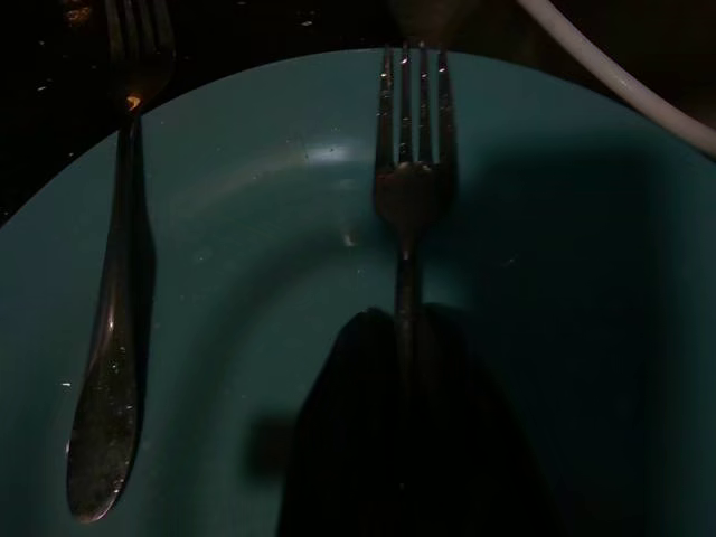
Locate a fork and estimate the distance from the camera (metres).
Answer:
[411,168], 0.118 metres

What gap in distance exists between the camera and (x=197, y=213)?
0.409 ft

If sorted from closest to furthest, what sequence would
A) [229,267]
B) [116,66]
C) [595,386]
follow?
1. [595,386]
2. [229,267]
3. [116,66]

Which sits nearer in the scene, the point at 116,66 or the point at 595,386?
the point at 595,386

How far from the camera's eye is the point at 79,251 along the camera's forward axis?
116 mm

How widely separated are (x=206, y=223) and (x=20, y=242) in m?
0.045

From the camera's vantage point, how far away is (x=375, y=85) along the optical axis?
12.8cm

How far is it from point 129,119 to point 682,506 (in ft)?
0.518

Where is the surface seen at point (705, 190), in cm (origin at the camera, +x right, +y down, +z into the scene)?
(7.9, -1.7, 10.2)

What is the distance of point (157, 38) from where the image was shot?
6.34 inches

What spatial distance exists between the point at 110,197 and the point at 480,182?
0.097 metres

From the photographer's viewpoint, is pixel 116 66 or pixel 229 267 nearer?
pixel 229 267

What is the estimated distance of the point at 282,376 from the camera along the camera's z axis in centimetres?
11.3

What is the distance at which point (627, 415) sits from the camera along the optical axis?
0.329ft

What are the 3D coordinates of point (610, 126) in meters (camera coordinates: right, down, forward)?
(0.066, -0.036, 0.117)

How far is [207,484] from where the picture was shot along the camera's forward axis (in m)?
0.104

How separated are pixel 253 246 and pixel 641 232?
99 mm

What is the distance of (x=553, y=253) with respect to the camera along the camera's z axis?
11.0cm
